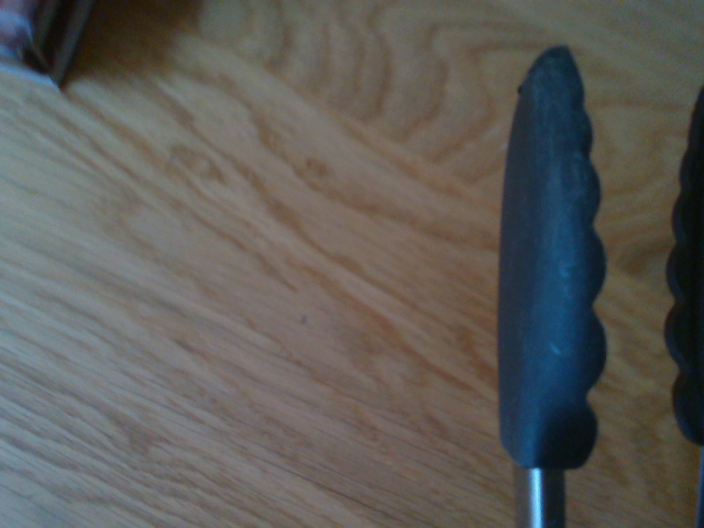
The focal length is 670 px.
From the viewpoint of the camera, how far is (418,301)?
0.179 metres

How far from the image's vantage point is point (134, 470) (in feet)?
0.570

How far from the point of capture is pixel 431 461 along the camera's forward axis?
17.4 cm

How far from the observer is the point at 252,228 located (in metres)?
0.181

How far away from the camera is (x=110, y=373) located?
6.95 inches

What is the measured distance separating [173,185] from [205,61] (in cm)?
3.6

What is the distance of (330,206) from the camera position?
182 mm

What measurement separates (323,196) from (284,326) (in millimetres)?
37

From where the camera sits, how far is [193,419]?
175 millimetres

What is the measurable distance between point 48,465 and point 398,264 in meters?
0.105

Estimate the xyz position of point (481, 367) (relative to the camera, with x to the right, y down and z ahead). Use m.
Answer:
(0.034, 0.029, 0.177)

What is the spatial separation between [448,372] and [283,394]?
44 millimetres

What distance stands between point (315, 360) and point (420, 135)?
0.223 feet

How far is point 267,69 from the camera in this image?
0.612ft

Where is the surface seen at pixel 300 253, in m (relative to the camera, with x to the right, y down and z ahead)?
(-0.014, -0.001, 0.181)

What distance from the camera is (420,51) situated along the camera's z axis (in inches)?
7.38

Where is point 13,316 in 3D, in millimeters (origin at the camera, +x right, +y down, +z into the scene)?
(-90, 15, 178)
